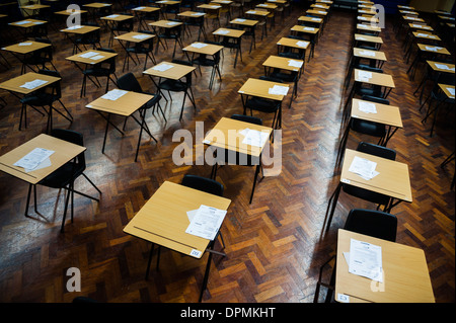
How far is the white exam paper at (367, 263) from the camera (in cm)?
198.6
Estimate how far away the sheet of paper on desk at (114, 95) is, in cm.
383.6
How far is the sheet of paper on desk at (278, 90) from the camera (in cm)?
405.1
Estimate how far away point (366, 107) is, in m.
3.82
